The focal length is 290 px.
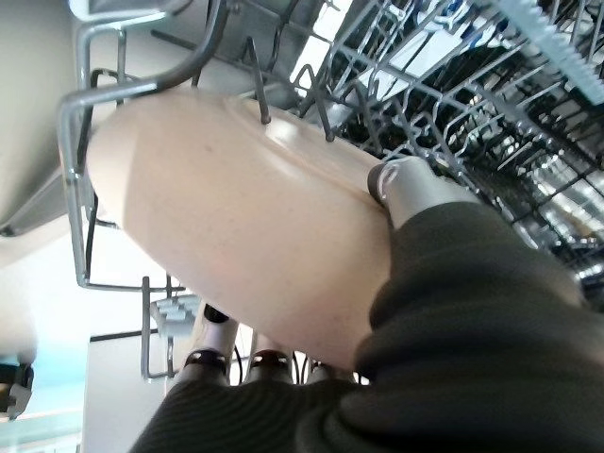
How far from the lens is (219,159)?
0.085 meters

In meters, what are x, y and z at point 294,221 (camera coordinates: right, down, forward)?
(0.000, -0.002, 0.082)

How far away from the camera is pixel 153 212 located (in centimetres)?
8.7

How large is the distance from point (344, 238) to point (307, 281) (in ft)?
0.055

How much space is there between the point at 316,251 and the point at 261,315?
0.026 meters

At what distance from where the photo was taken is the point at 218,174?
0.274ft

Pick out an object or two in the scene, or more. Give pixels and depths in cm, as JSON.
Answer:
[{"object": "plate", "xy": [235, 227], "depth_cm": 8.2}]

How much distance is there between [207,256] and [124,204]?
32 millimetres

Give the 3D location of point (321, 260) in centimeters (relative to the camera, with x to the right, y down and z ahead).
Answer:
(0.7, 0.9, 8.3)

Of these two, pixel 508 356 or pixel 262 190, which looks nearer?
pixel 508 356

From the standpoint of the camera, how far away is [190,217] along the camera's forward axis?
0.275ft

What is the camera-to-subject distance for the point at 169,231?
0.086 metres

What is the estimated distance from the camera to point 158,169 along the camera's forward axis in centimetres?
8.6

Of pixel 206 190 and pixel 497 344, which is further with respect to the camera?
pixel 206 190

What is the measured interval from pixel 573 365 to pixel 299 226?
6.0 centimetres

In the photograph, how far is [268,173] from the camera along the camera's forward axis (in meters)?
0.085

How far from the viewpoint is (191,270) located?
8.8 centimetres
